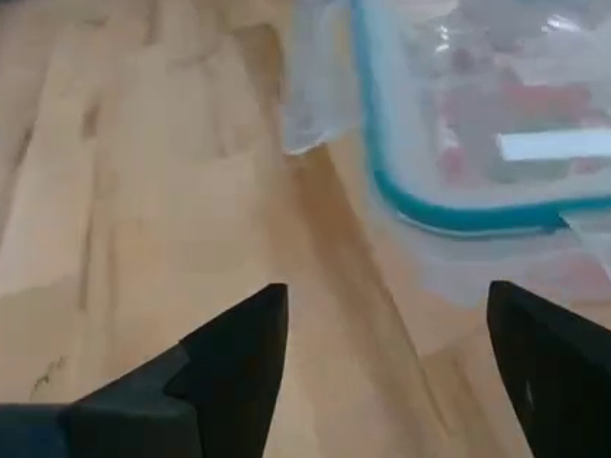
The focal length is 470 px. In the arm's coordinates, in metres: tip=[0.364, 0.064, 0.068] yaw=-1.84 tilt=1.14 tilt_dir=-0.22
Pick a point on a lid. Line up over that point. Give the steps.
Lid: at (579, 85)
Where the gripper would land: (402, 421)
Error right in the image ≈ 0.120 m
Error up in the image ≈ 0.188 m
Image right, in the arm's axes = (cos(yaw), sin(yaw)) = (cos(-1.84), sin(-1.84)) = (-0.266, -0.964)
Image up, in the arm's axes = (-sin(yaw), cos(yaw)) = (0.964, -0.266)
Move = error right × image right + error up × image up = 0.120 × (-0.266, -0.964) + 0.188 × (0.964, -0.266) = (0.149, -0.166) m
New position = tip + move = (0.364, 0.064) + (0.149, -0.166) = (0.513, -0.102) m
Distance to move = √(0.149² + (-0.166)²) = 0.223 m
Already lined up (within 0.02 m)? 0.223 ≥ 0.02, so no
